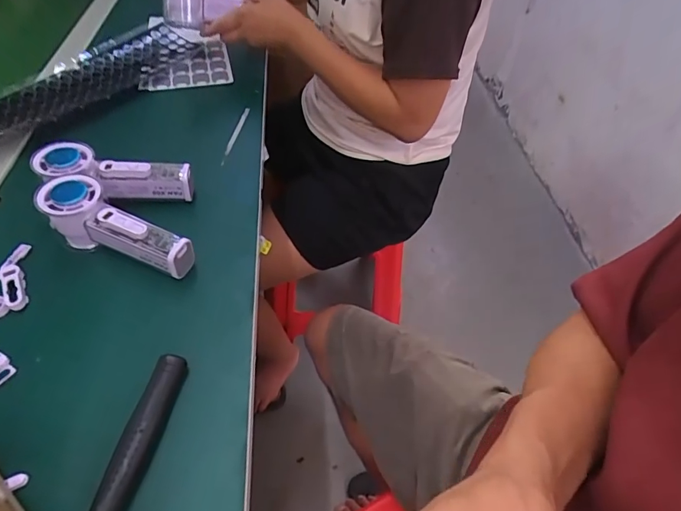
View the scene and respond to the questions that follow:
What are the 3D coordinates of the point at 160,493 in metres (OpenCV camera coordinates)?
(-0.125, 0.166, 0.305)

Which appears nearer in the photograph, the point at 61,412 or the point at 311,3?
the point at 61,412

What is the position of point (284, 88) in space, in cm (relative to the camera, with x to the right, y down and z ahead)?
(-10.5, -31.4, 82.1)

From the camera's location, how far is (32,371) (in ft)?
1.19

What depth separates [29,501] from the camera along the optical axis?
29.8 centimetres

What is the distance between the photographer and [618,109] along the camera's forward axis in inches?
48.11

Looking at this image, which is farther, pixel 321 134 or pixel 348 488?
pixel 348 488

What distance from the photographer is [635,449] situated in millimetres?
259

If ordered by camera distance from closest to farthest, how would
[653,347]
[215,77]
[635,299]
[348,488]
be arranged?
[653,347] < [635,299] < [215,77] < [348,488]

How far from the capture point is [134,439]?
1.031 ft

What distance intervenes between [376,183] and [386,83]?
17.3 centimetres

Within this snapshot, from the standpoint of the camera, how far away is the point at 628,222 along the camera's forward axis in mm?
1204

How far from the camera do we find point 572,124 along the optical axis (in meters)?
1.39

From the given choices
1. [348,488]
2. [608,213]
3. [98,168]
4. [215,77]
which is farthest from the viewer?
[608,213]

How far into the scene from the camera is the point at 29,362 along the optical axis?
0.37 m

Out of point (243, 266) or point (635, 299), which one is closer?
point (635, 299)

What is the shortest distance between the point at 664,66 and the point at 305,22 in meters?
1.03

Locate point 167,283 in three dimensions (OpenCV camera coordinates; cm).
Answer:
(-16.7, 2.7, 42.3)

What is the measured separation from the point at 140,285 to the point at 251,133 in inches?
11.26

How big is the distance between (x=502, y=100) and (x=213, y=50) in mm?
1526

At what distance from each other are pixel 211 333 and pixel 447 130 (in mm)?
532

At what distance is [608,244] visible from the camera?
1.28 meters

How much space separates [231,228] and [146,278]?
0.11 meters
